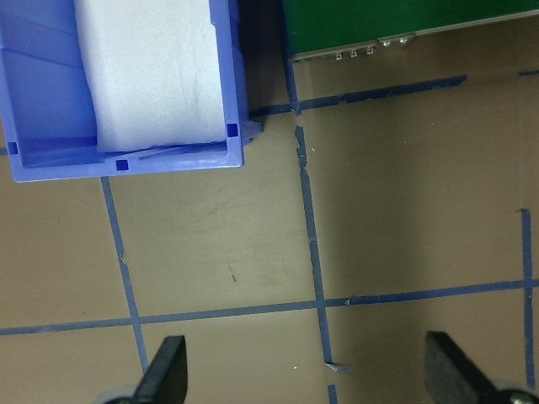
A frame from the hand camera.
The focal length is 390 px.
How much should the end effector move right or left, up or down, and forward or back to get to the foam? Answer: 5.5 inches to the left; 7.0 inches up; 10.2 inches forward.
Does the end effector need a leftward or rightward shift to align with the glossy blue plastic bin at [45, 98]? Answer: Left.
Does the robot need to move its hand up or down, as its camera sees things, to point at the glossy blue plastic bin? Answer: Up.
